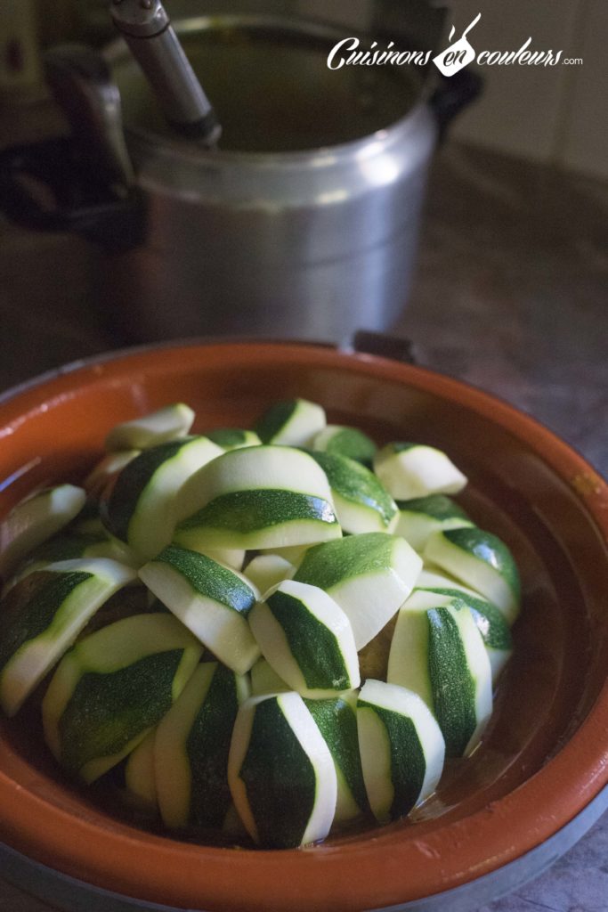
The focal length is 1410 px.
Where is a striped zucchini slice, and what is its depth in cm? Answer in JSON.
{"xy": [115, 690], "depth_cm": 61.6}
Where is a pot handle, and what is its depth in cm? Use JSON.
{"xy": [454, 97], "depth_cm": 88.2}
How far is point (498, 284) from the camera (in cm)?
98.0
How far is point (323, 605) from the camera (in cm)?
61.5
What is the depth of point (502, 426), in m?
0.735
